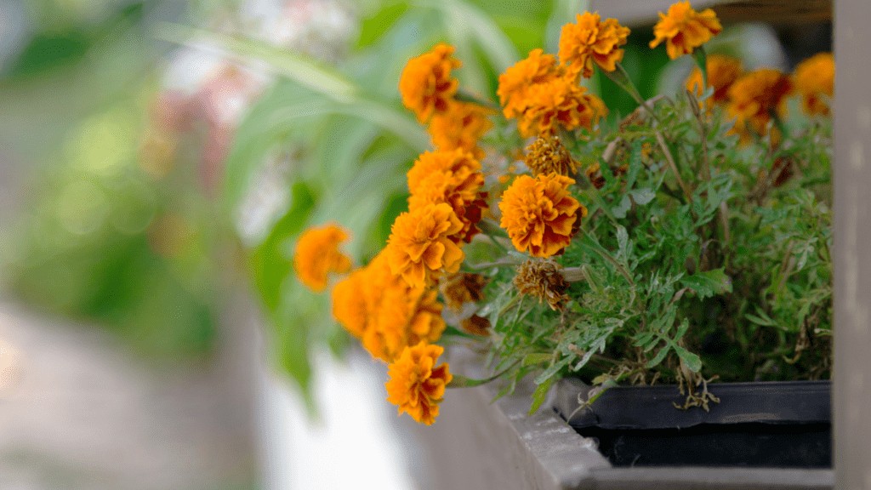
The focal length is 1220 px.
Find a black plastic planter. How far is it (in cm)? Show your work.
Position in the image: (713, 430)
Edges: (560, 415), (830, 428)
Span in pixels = √((830 - 560)² + (428 - 415)²) = 270 px
Real span ≈ 15.1 cm
Depth = focal length × real span / span in pixels = 1220 × 15.1 / 270 = 68.2 cm
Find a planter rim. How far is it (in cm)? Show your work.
Position in the image: (721, 413)
Edges: (556, 408), (828, 403)
Span in pixels = √((828 - 556)² + (408 - 403)²) = 272 px
Real span ≈ 15.4 cm
Depth = focal length × real span / span in pixels = 1220 × 15.4 / 272 = 69.1 cm
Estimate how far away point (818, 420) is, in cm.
68.4
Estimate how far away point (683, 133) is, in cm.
74.2
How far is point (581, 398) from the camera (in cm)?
70.5
